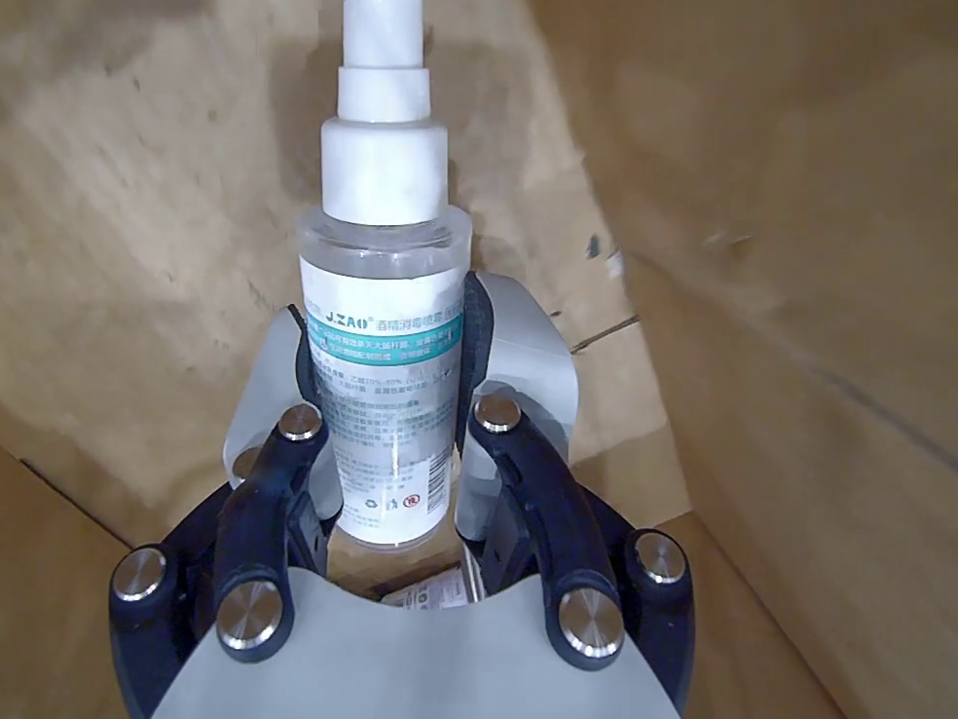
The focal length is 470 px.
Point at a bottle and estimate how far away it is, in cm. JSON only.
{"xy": [385, 250], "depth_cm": 9.1}
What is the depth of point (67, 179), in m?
0.127
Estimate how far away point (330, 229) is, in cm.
9.6
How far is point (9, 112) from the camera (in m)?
0.118
